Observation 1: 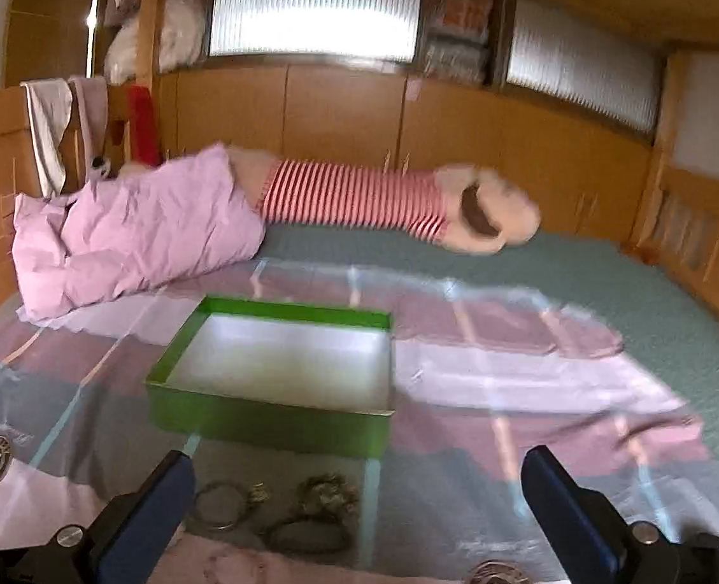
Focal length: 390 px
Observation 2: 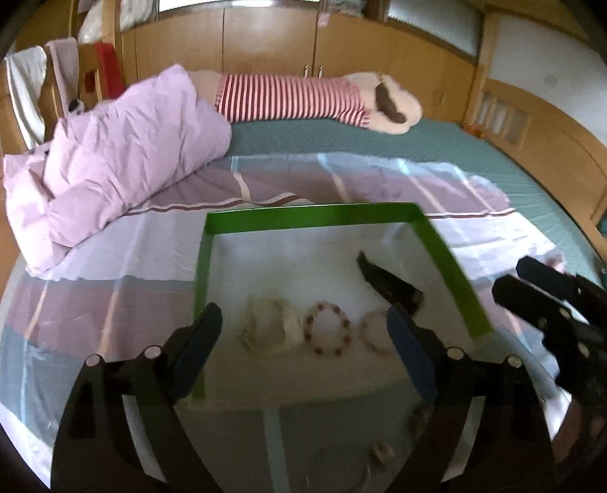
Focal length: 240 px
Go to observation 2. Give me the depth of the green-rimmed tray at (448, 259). The range from the camera to the green-rimmed tray at (448, 259) is 0.237 m.
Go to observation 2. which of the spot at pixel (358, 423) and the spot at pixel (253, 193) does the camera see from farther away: In terms of distance to the camera, between the spot at pixel (358, 423) and the spot at pixel (253, 193) the larger belongs to the spot at pixel (253, 193).
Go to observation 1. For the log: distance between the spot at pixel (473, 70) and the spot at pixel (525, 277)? The distance of the spot at pixel (473, 70) from the spot at pixel (525, 277) is about 0.955 m.
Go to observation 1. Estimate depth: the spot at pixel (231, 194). The spot at pixel (231, 194) has a depth from the camera of 0.804 m.
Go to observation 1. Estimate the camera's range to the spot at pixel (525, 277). The depth of the spot at pixel (525, 277) is 0.917 m.
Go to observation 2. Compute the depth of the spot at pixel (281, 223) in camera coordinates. Judging by eye, the spot at pixel (281, 223) is 0.277 m from the camera.
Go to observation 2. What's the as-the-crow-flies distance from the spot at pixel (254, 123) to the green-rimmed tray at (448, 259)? Going straight from the spot at pixel (254, 123) to the green-rimmed tray at (448, 259) covers 0.688 m.
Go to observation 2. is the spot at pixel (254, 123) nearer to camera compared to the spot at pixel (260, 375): nope
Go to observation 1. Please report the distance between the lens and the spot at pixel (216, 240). Along the camera's viewing axis, the spot at pixel (216, 240) is 0.750 m out.
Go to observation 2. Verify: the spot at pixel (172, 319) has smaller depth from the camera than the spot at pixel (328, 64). yep
